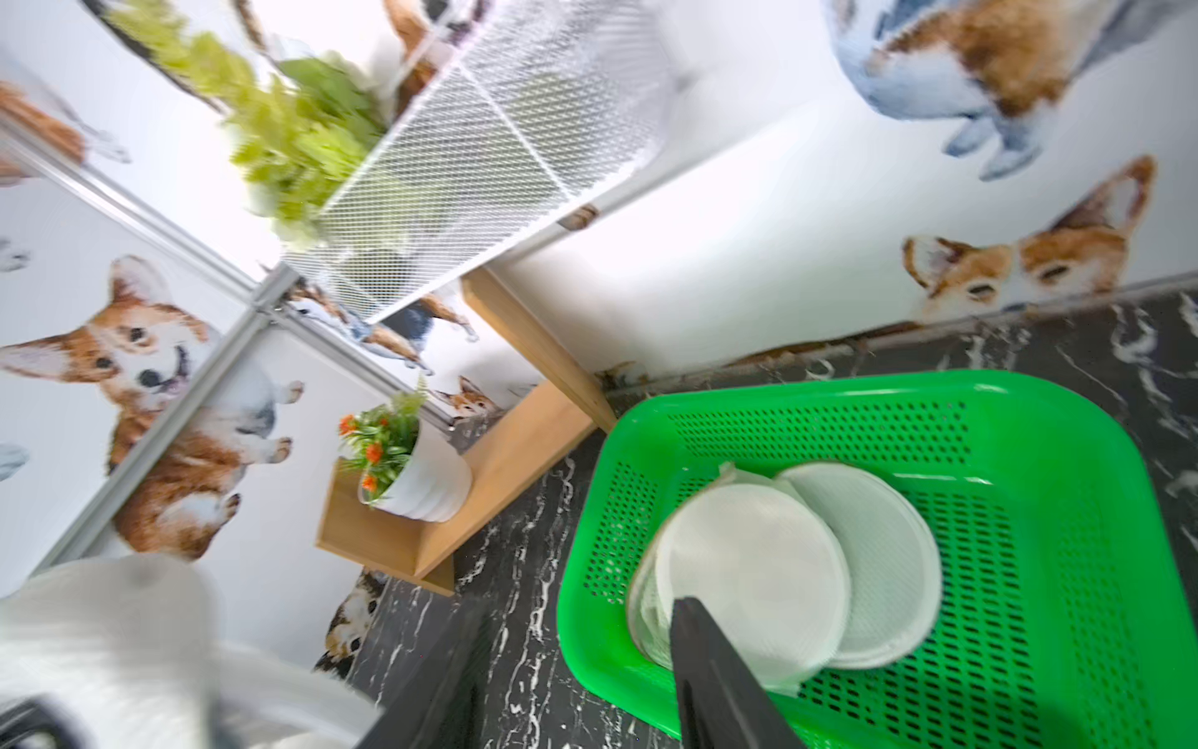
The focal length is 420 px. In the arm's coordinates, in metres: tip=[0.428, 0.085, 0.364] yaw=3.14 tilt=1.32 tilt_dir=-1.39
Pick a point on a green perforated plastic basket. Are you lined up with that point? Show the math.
Green perforated plastic basket: at (1058, 653)
Spot straight below the gripper: below the picture
Error right in the picture ≈ 0.124 m
Error up in the picture ≈ 0.045 m
Picture right, in the arm's axes = (cos(yaw), sin(yaw)) = (cos(3.14), sin(3.14)) = (-1.000, 0.002)
Picture up, in the arm's axes = (-sin(yaw), cos(yaw)) = (-0.002, -1.000)
Move = error right * picture right + error up * picture up = 0.124 * (-1.000, 0.002) + 0.045 * (-0.002, -1.000) = (-0.124, -0.045) m
Goal = tip + move = (0.428, 0.085) + (-0.124, -0.045) = (0.304, 0.040) m
Distance to move = sqrt((-0.124)^2 + (-0.045)^2) = 0.132 m
Lined up (within 0.02 m)? 0.132 >= 0.02, so no
